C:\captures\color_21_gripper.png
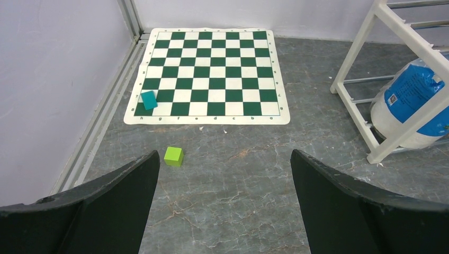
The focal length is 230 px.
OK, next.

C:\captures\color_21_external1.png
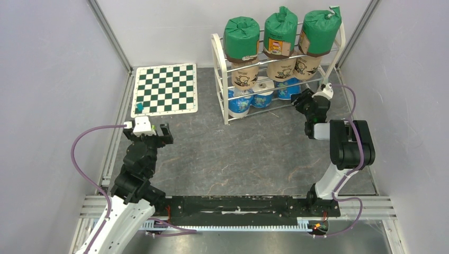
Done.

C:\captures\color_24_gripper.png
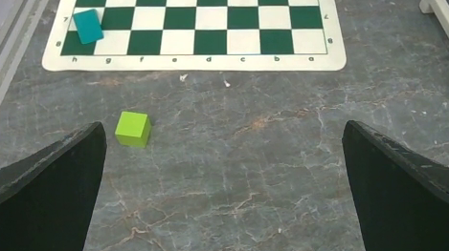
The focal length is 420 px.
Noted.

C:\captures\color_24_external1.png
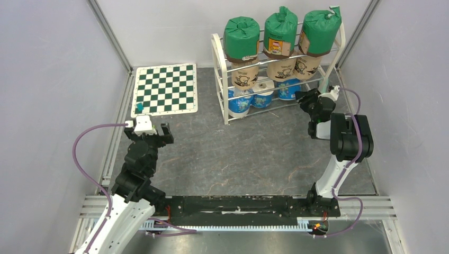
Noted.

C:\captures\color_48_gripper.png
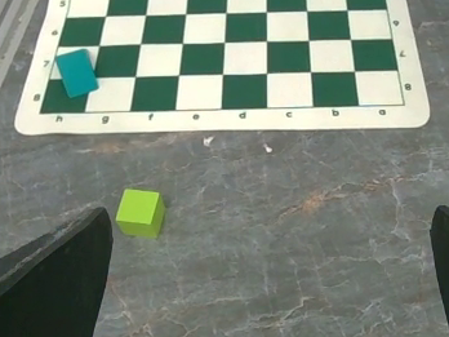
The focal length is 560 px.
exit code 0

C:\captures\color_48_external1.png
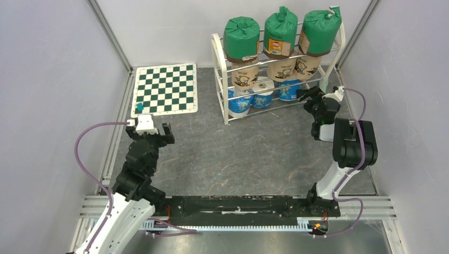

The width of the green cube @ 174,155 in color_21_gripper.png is 32 millimetres.
